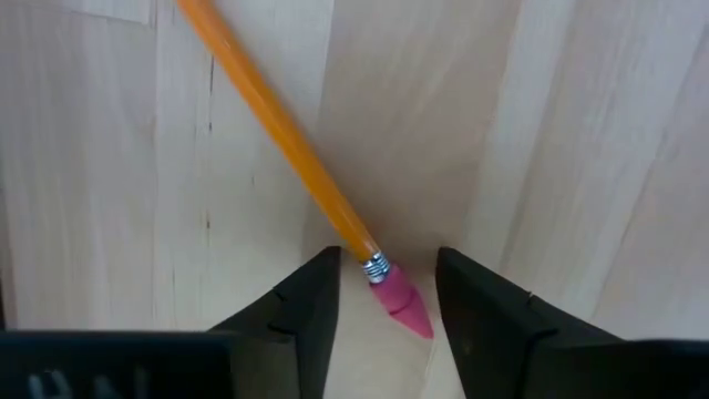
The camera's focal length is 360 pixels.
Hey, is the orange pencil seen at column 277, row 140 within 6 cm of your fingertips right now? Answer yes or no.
yes
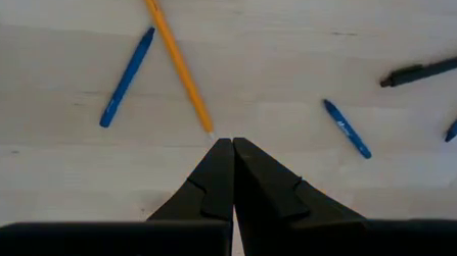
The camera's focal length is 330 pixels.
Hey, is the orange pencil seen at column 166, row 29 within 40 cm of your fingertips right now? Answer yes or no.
yes
